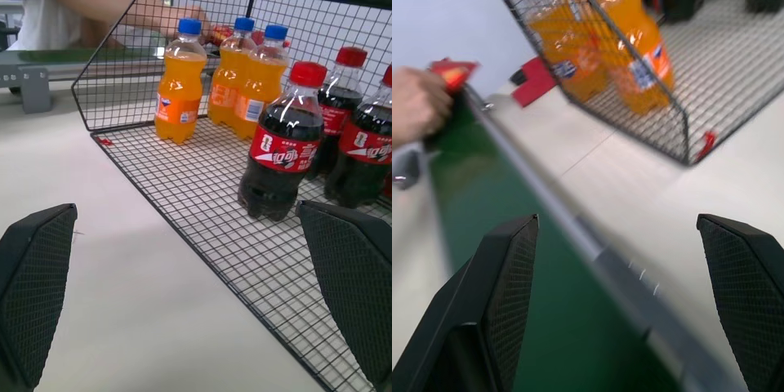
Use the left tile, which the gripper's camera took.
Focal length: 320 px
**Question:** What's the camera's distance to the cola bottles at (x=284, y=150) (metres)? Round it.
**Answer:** 0.32 m.

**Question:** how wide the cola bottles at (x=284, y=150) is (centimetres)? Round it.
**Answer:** 7 cm.

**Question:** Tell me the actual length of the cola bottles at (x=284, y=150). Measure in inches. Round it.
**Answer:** 6 in.

